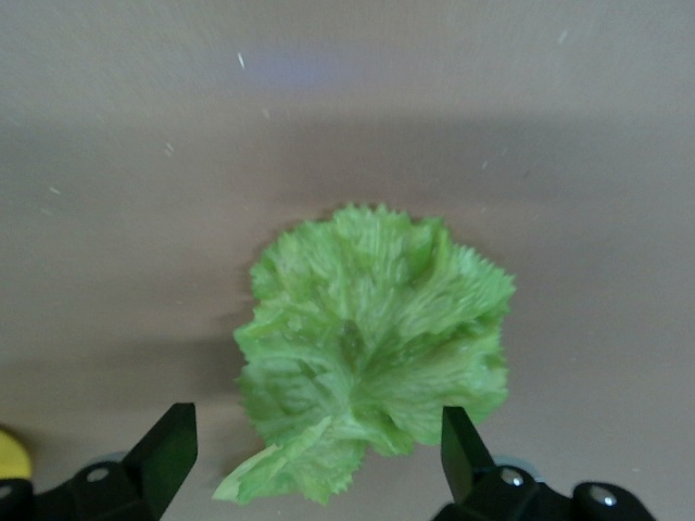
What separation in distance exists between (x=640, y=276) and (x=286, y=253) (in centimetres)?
16.1

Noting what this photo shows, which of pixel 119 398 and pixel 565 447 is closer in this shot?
pixel 119 398

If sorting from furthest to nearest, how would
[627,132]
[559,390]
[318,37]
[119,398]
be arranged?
1. [559,390]
2. [119,398]
3. [627,132]
4. [318,37]

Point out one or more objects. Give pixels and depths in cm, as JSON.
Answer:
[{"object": "leaf", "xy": [375, 352], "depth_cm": 17.9}]

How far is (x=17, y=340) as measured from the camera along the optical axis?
0.171 metres

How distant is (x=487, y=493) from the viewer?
0.098m

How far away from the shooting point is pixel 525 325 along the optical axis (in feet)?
0.640

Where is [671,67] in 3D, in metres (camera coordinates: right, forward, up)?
(0.122, 0.158, 0.074)

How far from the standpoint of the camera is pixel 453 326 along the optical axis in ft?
0.580

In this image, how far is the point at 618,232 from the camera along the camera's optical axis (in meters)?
0.182

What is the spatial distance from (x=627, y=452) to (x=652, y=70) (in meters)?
0.200

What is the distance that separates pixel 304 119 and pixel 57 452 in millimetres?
188

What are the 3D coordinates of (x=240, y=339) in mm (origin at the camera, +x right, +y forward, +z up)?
(-43, 163, -30)

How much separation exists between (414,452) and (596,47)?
0.648ft

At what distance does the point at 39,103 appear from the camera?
0.460 feet

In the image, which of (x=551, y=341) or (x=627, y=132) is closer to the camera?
(x=627, y=132)

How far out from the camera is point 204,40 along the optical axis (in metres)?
0.139

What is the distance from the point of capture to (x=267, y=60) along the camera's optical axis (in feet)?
0.469
